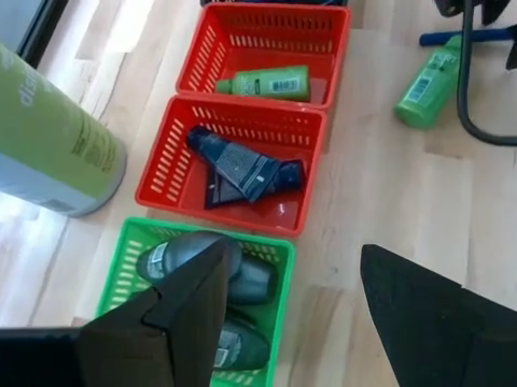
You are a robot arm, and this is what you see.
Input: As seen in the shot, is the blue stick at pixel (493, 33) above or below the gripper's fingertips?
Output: Above.
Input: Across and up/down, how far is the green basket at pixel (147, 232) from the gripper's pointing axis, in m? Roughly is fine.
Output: Left 0.12 m, down 0.08 m.
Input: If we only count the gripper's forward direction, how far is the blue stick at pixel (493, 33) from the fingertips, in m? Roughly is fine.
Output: About 0.28 m.
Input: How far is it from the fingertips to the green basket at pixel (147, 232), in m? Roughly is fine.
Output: About 0.23 m.
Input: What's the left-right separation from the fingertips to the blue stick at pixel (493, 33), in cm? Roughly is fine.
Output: Right 22 cm.
